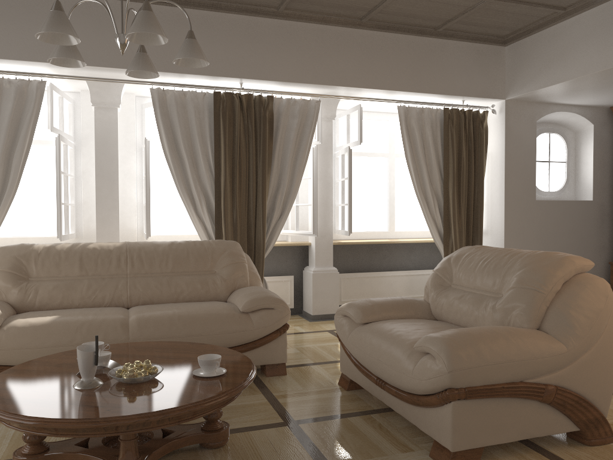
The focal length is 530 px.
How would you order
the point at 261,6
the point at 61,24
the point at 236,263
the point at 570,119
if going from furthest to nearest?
the point at 570,119, the point at 261,6, the point at 236,263, the point at 61,24

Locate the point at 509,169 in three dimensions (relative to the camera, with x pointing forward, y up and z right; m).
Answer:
(5.64, 0.65, 2.15)

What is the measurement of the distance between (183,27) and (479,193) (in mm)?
3351

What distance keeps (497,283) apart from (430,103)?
301cm

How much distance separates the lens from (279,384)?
3.45 metres

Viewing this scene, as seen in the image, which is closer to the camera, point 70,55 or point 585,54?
point 70,55

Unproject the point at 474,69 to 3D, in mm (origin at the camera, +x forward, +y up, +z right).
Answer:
(5464, 1654, 1728)

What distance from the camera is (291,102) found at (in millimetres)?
5024

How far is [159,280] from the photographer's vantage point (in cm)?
387

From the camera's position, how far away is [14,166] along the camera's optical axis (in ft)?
14.0

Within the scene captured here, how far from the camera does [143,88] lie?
16.6 feet

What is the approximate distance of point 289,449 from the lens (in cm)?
249

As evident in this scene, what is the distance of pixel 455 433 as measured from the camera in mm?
2277

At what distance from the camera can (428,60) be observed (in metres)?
5.29

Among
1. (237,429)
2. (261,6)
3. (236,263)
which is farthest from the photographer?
(261,6)

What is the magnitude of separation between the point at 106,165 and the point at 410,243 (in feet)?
11.4

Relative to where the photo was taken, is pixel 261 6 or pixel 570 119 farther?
pixel 570 119

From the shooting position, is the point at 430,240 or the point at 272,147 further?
the point at 430,240

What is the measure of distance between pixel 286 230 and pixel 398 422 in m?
3.17

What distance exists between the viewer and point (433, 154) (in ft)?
18.1

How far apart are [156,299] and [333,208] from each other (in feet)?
9.02

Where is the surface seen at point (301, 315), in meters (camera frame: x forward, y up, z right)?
(5.76, -0.93, -0.06)

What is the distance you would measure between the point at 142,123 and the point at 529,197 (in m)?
4.15
